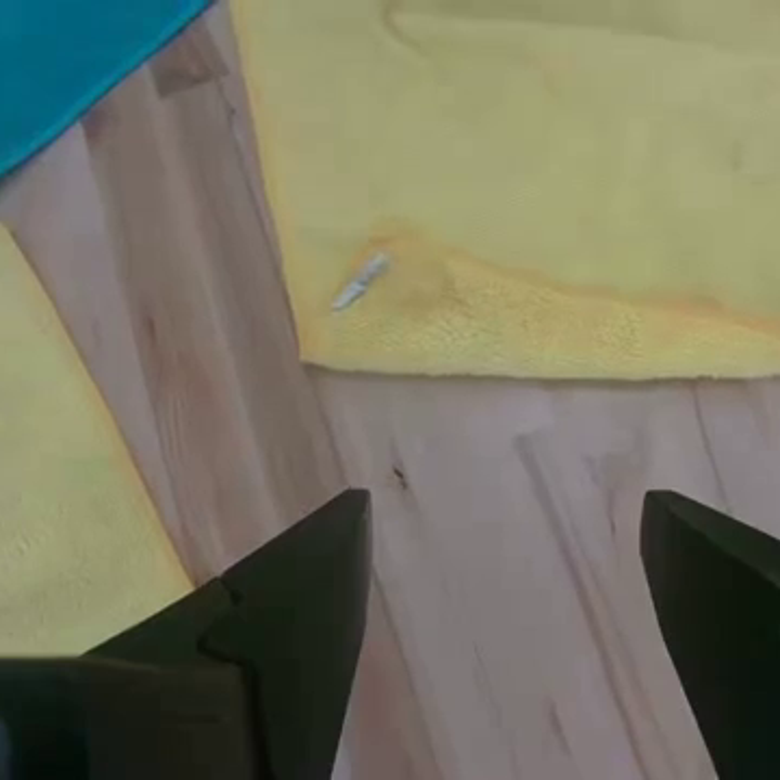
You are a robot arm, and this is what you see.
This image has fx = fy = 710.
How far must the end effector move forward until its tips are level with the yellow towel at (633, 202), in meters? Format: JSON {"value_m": 0.243}
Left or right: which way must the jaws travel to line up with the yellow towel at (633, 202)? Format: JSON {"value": "right"}
